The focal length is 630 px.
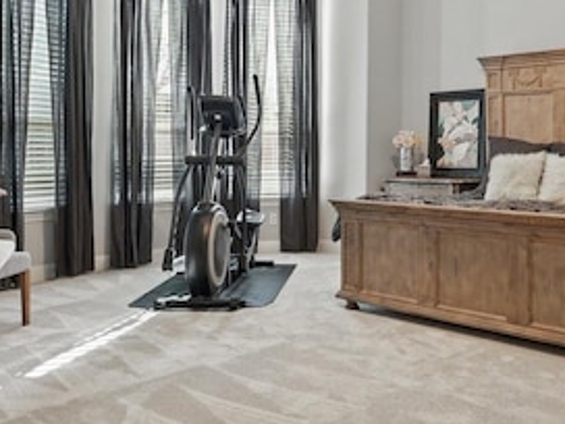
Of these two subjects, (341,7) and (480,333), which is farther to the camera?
(341,7)

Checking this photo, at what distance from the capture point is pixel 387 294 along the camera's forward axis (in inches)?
162

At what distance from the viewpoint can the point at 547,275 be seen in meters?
3.29

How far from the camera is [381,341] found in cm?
361

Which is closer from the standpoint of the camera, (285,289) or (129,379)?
(129,379)

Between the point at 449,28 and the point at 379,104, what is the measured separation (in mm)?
1078

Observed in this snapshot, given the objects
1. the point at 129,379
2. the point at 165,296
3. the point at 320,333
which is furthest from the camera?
the point at 165,296

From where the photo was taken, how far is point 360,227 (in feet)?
14.0

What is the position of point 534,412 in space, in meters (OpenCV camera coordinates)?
(1.05, 0.83, 2.58)

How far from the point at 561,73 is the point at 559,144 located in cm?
83

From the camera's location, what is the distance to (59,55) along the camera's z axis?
5495 millimetres

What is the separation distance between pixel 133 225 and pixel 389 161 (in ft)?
8.70

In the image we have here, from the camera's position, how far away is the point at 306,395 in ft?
9.44

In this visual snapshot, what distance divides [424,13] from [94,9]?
326 centimetres

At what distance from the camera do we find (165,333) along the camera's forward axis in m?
3.93

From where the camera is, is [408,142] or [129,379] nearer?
[129,379]

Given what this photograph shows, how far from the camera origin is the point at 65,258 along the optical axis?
565cm

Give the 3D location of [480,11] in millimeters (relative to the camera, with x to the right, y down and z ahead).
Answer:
(1987, -2002, 5940)

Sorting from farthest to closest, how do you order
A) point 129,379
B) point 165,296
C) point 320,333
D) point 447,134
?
point 447,134, point 165,296, point 320,333, point 129,379

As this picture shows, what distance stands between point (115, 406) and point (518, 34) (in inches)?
188

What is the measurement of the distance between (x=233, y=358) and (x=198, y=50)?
3.83 meters

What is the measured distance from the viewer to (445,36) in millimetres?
6238

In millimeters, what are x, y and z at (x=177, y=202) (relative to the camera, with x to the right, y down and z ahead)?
(-834, -94, 5328)
